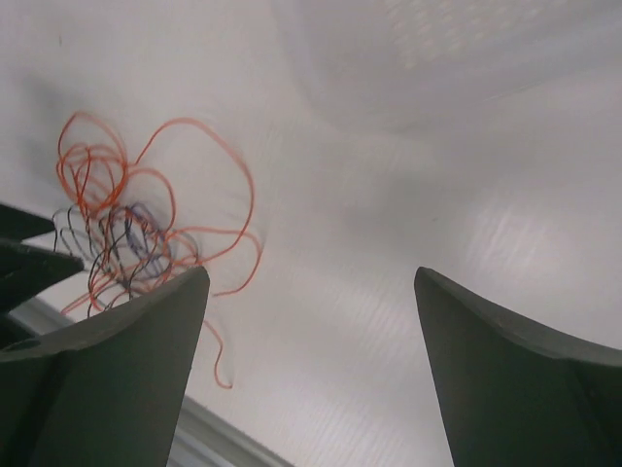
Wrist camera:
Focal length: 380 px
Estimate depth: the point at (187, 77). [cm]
33.9 cm

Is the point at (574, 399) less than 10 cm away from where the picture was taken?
yes

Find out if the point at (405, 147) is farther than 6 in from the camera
yes

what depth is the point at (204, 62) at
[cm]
33.2 cm

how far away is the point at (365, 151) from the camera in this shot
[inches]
11.9 in

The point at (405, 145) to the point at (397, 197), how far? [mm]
40 mm

